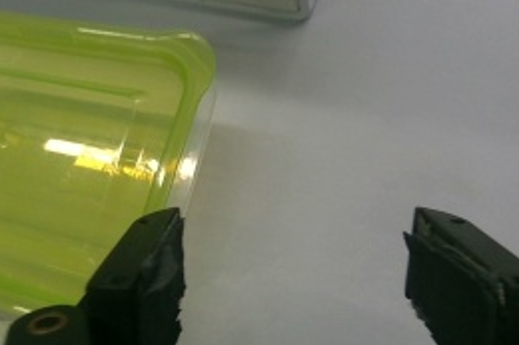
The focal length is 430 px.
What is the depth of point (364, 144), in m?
0.188
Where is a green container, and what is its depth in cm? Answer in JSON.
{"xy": [22, 130], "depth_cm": 21.9}
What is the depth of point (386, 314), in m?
0.171
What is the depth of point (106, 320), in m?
0.072
